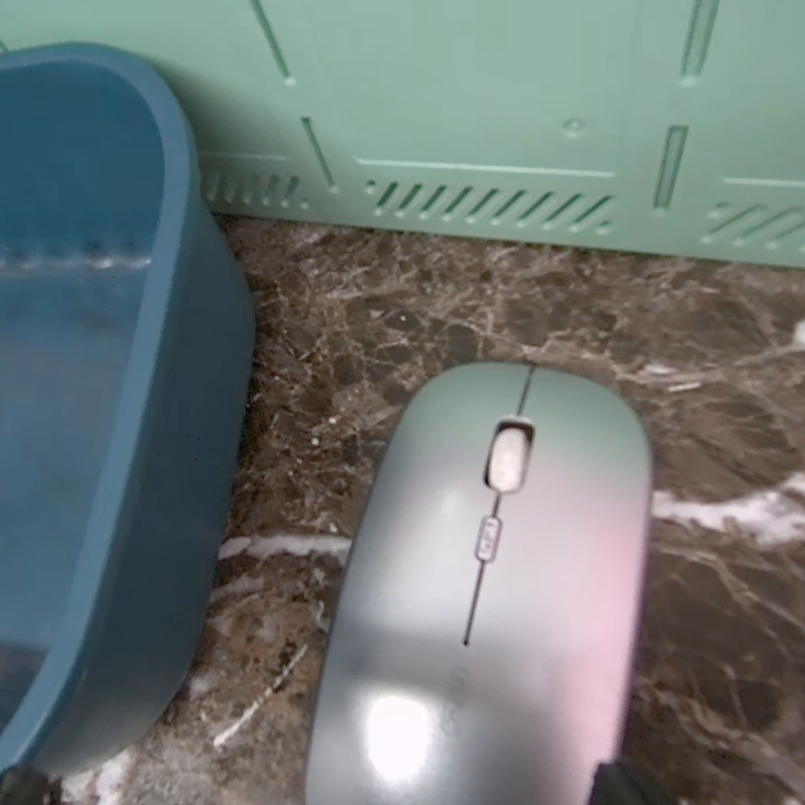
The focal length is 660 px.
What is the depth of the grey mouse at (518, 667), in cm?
12.2
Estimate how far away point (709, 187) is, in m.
0.14
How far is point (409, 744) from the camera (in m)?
0.12
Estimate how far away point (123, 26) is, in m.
0.15
